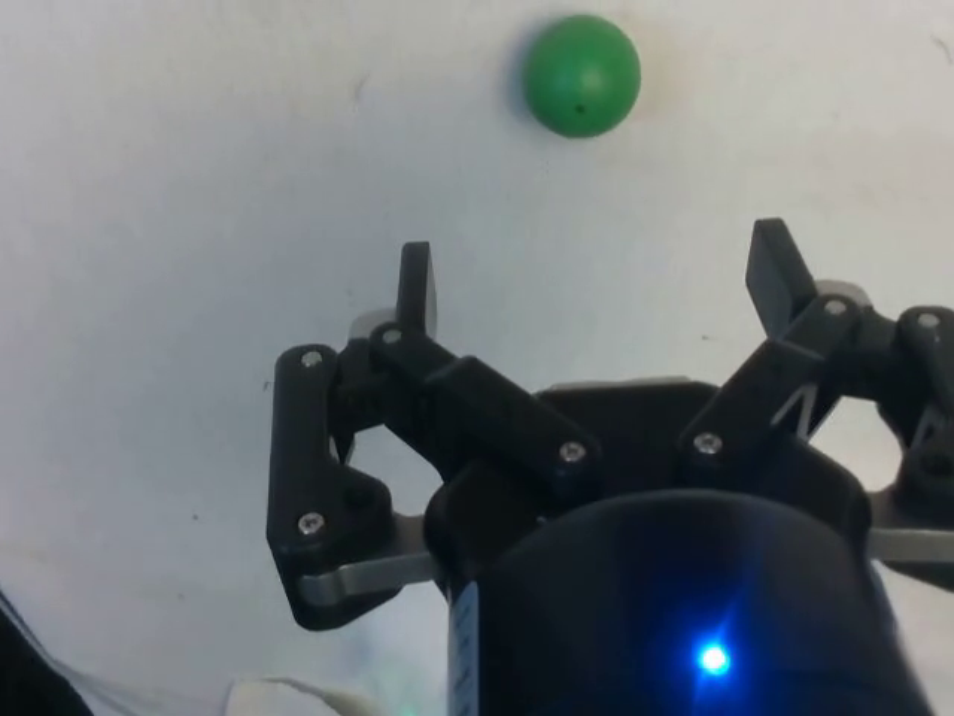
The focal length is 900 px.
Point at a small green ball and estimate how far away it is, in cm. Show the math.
Pixel: (582, 75)
Opposite edges: (520, 76), (640, 76)
Span in the image = 640 - 520 = 120 px
Actual span ≈ 4.4 cm
Depth = focal length × actual span / span in the image = 900 × 4.4 / 120 = 33.0 cm
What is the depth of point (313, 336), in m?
0.46
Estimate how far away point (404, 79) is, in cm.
36.8
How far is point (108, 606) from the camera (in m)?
0.62
